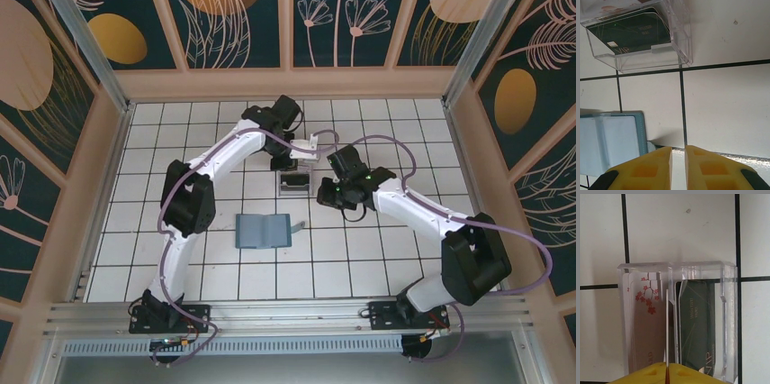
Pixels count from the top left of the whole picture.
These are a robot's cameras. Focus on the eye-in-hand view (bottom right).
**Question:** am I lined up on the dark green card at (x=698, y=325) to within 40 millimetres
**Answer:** Yes

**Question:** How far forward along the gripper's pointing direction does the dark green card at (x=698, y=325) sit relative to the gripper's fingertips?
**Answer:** Around 5.5 centimetres

